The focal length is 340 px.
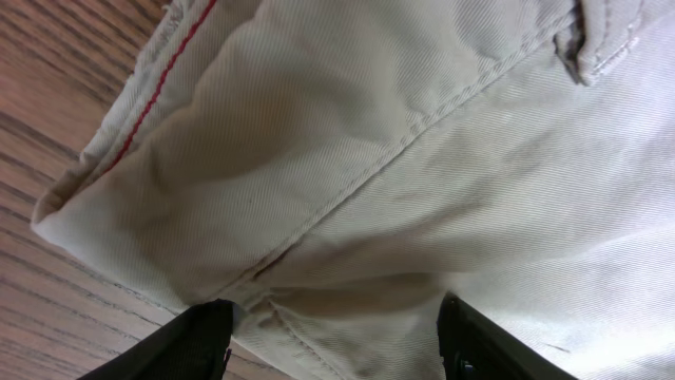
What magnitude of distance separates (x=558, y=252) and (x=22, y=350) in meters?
0.167

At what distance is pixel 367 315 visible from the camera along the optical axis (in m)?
0.102

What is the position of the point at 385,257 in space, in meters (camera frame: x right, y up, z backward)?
(0.013, -0.019, -0.098)

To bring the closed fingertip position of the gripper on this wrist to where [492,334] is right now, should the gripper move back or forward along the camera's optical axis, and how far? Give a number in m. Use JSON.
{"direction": "back", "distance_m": 0.025}

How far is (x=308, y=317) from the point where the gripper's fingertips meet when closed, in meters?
0.010

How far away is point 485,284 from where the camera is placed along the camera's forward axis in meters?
0.105

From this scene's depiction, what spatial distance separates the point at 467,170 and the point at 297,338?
68 millimetres

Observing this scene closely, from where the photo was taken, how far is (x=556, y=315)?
11.2cm

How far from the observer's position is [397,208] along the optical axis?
0.092m

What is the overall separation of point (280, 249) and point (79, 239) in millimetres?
51

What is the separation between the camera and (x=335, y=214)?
0.299 feet

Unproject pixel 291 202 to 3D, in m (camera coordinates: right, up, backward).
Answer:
(-0.012, -0.003, -0.089)

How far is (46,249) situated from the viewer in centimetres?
9.4

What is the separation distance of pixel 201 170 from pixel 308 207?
1.11 inches

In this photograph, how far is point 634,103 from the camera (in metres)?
0.088

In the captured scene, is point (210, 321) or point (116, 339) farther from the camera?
point (116, 339)

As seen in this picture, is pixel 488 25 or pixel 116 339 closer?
pixel 488 25

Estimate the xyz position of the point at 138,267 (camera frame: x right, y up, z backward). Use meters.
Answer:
(-0.053, -0.020, -0.091)

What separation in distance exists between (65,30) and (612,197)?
0.482ft

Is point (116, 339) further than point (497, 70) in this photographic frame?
Yes

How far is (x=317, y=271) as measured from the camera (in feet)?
0.322

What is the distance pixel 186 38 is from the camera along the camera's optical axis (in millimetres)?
77

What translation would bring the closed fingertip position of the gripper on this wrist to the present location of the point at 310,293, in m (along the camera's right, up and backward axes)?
(-0.007, 0.004, -0.005)

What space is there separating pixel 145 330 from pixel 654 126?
0.159 metres

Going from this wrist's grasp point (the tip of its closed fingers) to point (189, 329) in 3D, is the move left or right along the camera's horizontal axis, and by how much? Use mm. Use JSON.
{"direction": "left", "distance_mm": 30}
